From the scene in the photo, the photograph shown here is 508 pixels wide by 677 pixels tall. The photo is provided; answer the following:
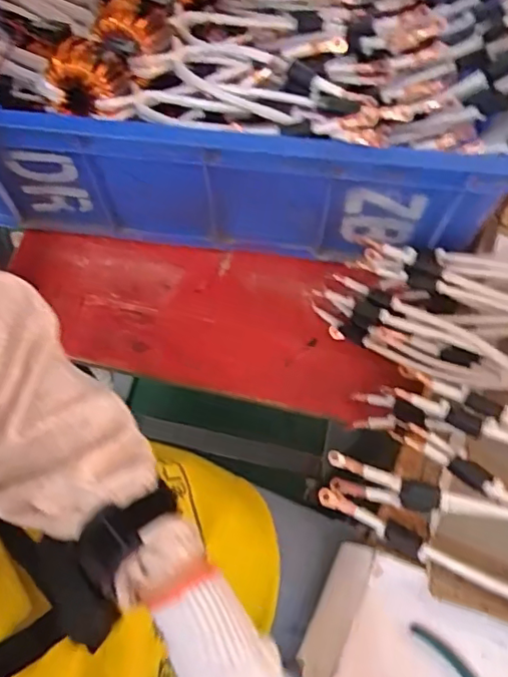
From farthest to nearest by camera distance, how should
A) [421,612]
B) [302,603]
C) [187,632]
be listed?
1. [302,603]
2. [421,612]
3. [187,632]

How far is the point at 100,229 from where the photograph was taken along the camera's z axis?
68.9 centimetres

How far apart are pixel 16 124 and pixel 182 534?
1.292 feet

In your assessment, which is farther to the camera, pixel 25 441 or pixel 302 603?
pixel 302 603

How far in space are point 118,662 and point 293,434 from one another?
2.134 ft

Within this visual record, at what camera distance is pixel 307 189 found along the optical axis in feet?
1.834

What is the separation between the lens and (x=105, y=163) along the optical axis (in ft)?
1.839

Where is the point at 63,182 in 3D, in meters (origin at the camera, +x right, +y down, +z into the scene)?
(-0.208, -0.171, 0.622)

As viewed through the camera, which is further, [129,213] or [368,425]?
[129,213]

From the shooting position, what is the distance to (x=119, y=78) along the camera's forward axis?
559mm

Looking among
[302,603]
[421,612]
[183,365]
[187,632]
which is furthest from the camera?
[183,365]

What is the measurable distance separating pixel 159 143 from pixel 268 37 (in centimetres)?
23.1

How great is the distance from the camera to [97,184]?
1.990 feet

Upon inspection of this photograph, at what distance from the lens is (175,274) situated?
677mm

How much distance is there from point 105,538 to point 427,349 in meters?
0.373

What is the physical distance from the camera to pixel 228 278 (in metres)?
0.675

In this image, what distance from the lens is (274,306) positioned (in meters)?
0.663

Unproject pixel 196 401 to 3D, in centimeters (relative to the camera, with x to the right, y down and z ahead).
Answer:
(-10.9, 11.8, 109.6)

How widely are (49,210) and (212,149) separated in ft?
0.854

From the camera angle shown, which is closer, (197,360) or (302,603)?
(302,603)

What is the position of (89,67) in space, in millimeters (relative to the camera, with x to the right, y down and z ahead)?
(-154, -253, 531)

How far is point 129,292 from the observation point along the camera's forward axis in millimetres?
668

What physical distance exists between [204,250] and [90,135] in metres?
0.207
